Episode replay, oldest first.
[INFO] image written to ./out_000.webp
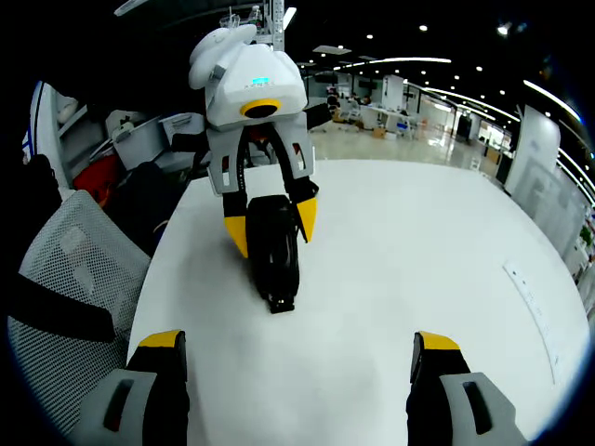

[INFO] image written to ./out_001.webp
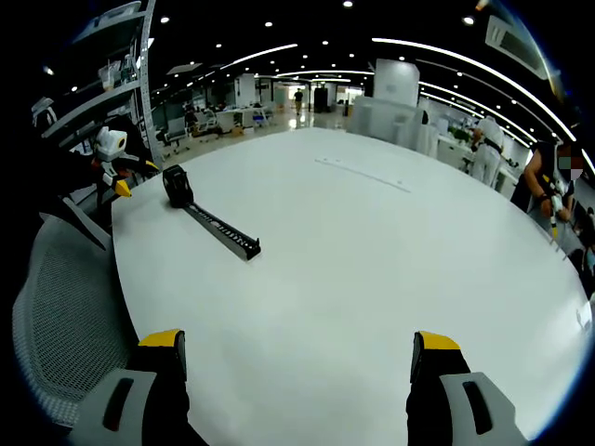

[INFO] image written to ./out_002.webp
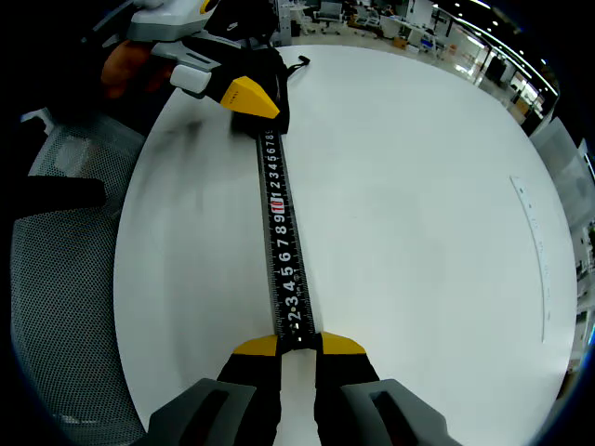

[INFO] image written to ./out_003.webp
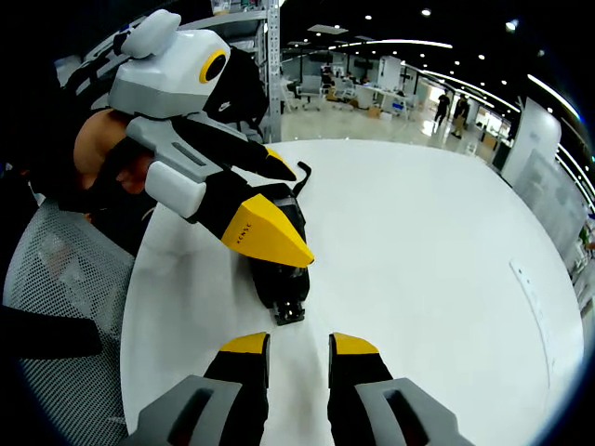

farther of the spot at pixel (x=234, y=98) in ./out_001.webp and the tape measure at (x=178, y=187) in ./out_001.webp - the spot at pixel (x=234, y=98) in ./out_001.webp
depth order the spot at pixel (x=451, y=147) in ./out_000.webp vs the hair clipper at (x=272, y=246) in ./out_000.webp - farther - the spot at pixel (x=451, y=147) in ./out_000.webp
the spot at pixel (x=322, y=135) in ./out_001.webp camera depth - 32.2 in
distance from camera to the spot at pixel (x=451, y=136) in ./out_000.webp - 143.2 in
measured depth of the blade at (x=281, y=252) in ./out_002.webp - 4.9 in
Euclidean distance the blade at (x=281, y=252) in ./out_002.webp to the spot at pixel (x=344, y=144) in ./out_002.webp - 5.1 in
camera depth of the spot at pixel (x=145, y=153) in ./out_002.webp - 8.0 in
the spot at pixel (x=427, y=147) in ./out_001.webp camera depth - 61.7 in
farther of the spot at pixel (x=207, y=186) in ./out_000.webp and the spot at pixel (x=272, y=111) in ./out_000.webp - the spot at pixel (x=207, y=186) in ./out_000.webp
